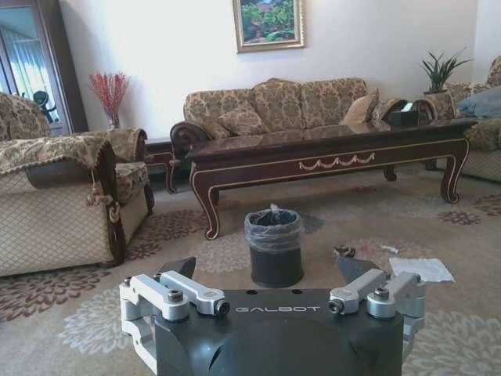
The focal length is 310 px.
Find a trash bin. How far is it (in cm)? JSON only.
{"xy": [274, 230], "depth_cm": 117.2}
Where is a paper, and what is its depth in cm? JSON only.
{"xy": [432, 270], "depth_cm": 123.8}
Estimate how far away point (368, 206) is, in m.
2.064
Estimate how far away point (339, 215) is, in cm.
195.9
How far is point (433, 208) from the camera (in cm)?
190.1
